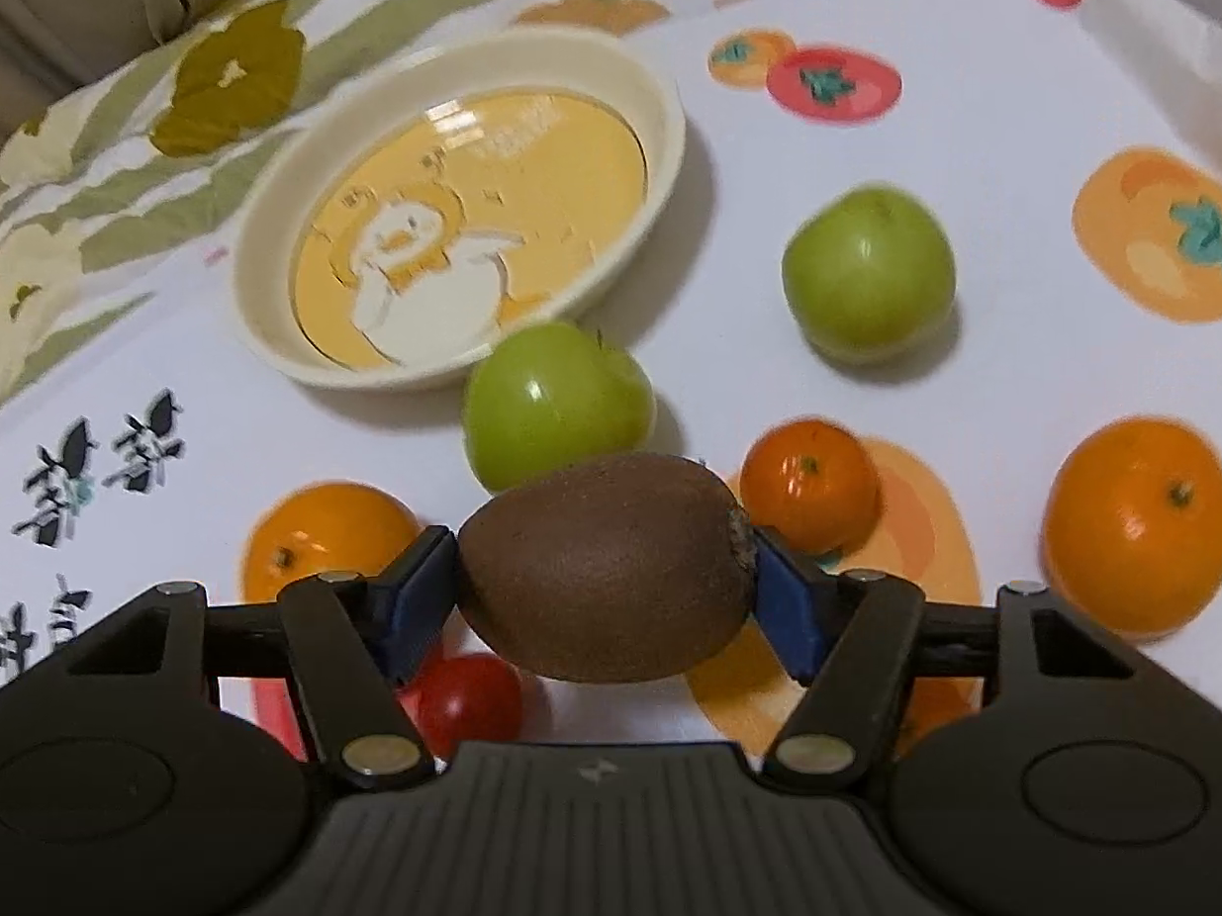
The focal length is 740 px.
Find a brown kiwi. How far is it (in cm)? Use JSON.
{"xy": [608, 570], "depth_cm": 12.0}
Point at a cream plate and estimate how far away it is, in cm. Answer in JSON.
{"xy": [258, 293], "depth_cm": 28.6}
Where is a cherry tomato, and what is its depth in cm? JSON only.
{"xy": [471, 703], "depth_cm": 17.4}
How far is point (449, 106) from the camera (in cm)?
34.2
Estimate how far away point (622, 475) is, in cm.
13.2
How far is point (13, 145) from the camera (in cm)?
97.3
